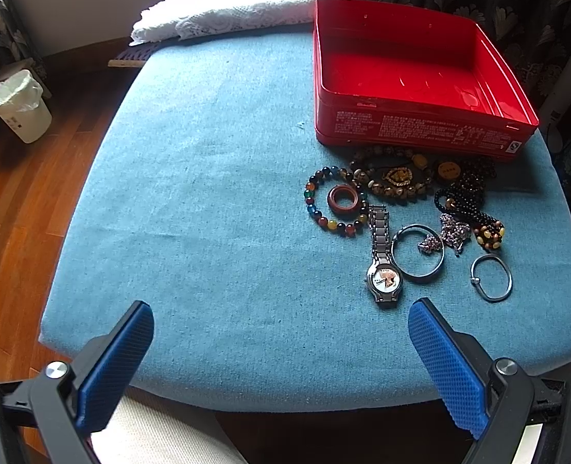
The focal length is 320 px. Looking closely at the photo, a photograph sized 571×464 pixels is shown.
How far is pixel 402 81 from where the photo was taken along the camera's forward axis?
1.175 feet

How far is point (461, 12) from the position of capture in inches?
32.09

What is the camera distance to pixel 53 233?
84.8 cm

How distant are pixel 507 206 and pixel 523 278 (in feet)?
0.27

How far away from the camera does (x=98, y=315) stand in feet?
0.78

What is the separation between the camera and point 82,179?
3.097 ft

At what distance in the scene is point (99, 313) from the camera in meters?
0.24

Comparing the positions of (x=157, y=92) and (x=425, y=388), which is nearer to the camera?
(x=425, y=388)

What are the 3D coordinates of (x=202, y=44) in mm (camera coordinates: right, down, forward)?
(-126, -283, 405)

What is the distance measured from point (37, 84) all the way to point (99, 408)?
1.47 meters

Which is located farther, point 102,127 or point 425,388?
point 102,127

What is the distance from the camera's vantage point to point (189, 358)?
225mm

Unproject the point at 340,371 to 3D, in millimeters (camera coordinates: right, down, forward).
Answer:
(41, 106, 220)

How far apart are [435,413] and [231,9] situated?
925mm

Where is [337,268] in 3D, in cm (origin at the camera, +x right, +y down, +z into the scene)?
(4.3, 3.0, 25.6)

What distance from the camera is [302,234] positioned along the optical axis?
0.27 meters

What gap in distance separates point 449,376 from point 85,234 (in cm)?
32.0

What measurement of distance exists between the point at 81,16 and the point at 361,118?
57.69 inches

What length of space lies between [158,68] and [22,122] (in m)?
1.09

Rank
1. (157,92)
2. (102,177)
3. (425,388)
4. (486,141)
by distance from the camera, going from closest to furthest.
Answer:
(425,388) < (486,141) < (102,177) < (157,92)

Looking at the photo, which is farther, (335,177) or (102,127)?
(102,127)

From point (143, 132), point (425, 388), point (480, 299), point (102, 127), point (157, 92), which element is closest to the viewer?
point (425, 388)

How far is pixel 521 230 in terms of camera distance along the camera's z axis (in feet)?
0.87
